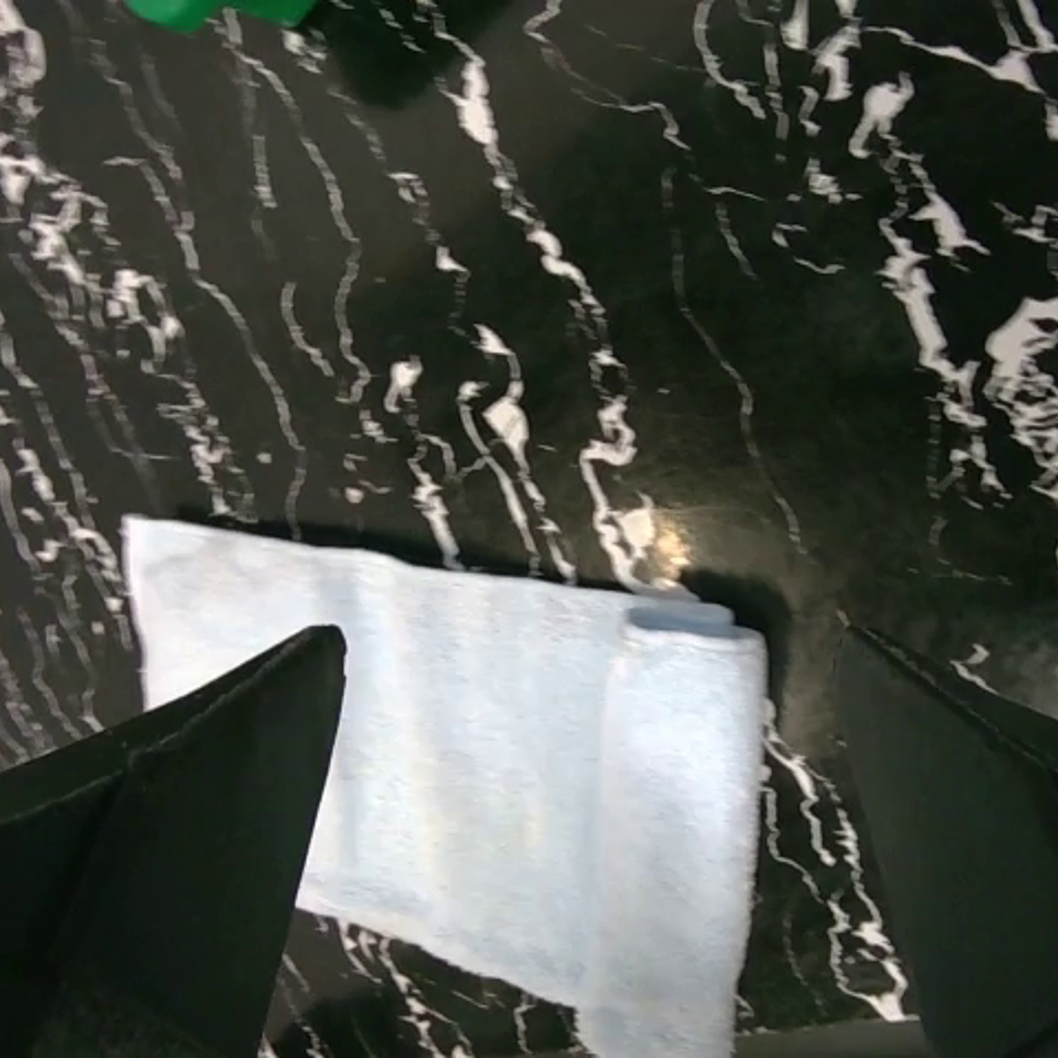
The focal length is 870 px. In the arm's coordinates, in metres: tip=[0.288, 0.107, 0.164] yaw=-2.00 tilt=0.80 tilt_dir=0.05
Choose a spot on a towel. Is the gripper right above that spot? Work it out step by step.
Towel: at (536, 814)
Where the gripper would land: (790, 520)
Offset right in the image ≈ -0.092 m
Offset up in the image ≈ -0.120 m
Image right, in the arm's axes = (cos(yaw), sin(yaw)) = (cos(-2.00), sin(-2.00)) = (-0.416, -0.909)
Image up, in the arm's axes = (-sin(yaw), cos(yaw)) = (0.909, -0.416)
Move = offset right × image right + offset up × image up = -0.092 × (-0.416, -0.909) + (-0.120) × (0.909, -0.416) = (-0.071, 0.134) m
Target = tip + move = (0.288, 0.107) + (-0.071, 0.134) = (0.217, 0.241) m
Distance to move = √((-0.071)² + 0.134²) = 0.152 m
Lined up (within 0.02 m)? 0.152 ≥ 0.02, so no
